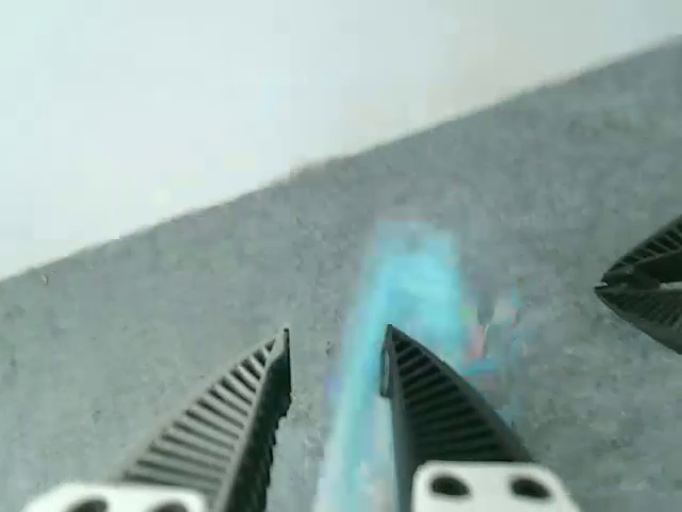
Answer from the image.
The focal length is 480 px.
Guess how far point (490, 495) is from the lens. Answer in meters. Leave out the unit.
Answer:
0.068
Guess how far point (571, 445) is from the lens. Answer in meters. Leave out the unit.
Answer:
0.284
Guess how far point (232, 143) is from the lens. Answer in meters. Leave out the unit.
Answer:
0.501
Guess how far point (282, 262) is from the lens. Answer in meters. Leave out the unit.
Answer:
0.406
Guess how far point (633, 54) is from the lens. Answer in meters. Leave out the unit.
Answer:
0.435
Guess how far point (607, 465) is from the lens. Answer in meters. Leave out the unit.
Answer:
0.274
